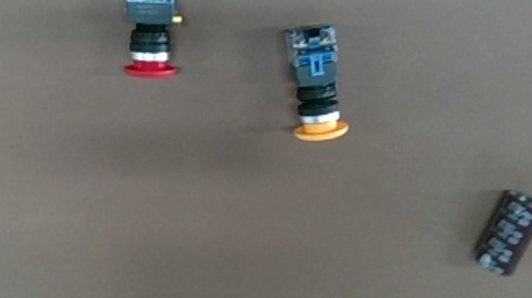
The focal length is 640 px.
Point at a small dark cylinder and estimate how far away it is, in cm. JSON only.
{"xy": [509, 233], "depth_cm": 48.6}
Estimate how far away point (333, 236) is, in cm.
51.5
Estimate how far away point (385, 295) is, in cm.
53.0
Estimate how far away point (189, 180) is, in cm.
50.4
